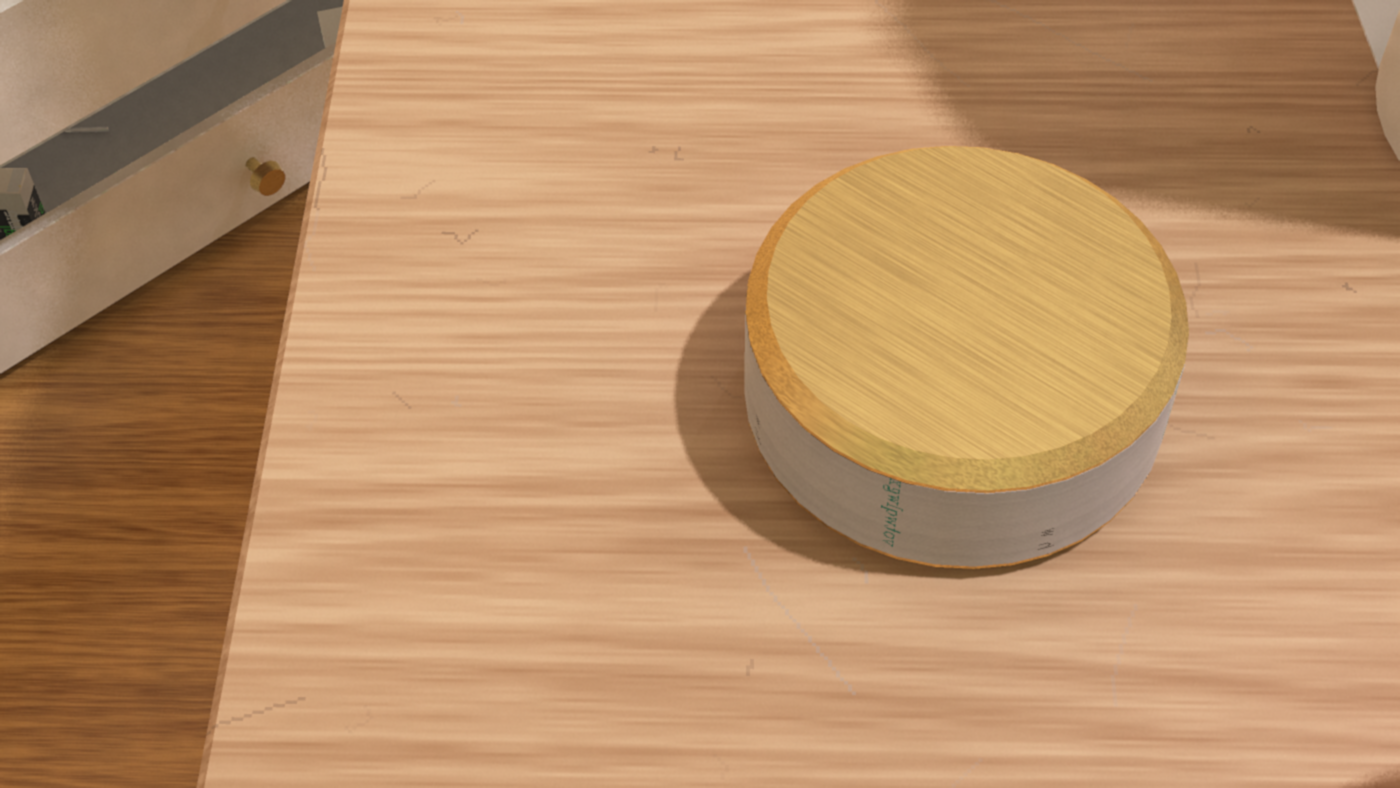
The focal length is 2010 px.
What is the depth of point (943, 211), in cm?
39.7
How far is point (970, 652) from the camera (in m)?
0.38
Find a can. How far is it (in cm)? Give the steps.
Location: (961, 355)
Edges: (745, 345), (1183, 369)
Apparent size = √((1183 - 745)² + (369 - 345)²) = 439 px
Physical size ≈ 8.2 cm
Depth = focal length · physical size / apparent size = 2010 · 8.2 / 439 = 37.5 cm
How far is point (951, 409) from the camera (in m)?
0.37
